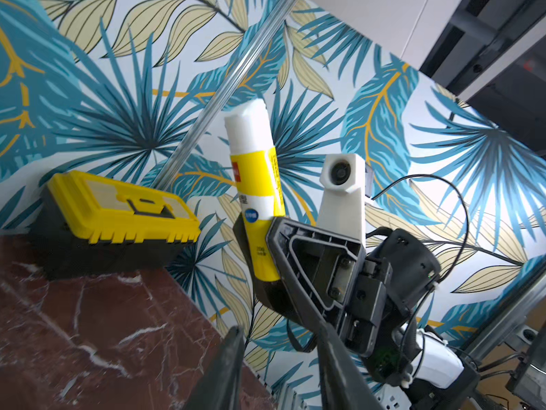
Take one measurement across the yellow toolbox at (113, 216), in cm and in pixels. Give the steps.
Real size ≈ 22.8 cm
Edges: (109, 179), (119, 271)
Size in the image = sqrt((119 - 109)^2 + (271 - 179)^2) = 93 px
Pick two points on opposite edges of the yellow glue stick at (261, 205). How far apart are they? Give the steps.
Real size ≈ 9.2 cm
Edges: (244, 103), (274, 280)
Size in the image = sqrt((274 - 244)^2 + (280 - 103)^2) = 180 px
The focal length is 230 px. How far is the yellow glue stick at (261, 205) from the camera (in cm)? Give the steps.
Distance = focal length * real size / size in the image = 230 * 9.2 / 180 = 11.8 cm
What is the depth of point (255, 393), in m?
0.633
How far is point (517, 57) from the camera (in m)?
1.638
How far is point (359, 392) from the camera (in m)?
0.061
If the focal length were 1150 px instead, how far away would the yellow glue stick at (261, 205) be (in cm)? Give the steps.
Distance = focal length * real size / size in the image = 1150 * 9.2 / 180 = 58.8 cm
